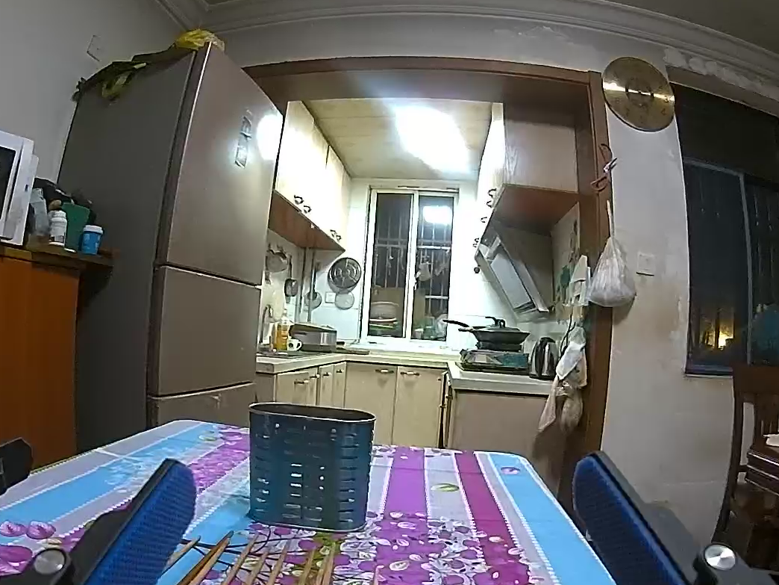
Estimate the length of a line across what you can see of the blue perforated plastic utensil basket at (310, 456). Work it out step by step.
Real size: about 14.1 cm
Edge pixels: (250, 461), (369, 472)
Size in pixels = sqrt((369 - 250)^2 + (472 - 461)^2) = 120 px
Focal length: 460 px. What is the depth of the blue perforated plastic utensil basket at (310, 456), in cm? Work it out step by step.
Depth = focal length * real size / size in pixels = 460 * 14.1 / 120 = 54.0 cm
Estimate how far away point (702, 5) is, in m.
1.264
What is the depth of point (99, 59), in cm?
125.7
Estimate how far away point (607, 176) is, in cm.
155.4
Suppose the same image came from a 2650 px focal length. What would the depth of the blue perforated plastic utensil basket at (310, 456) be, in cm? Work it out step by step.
Depth = focal length * real size / size in pixels = 2650 * 14.1 / 120 = 311.4 cm
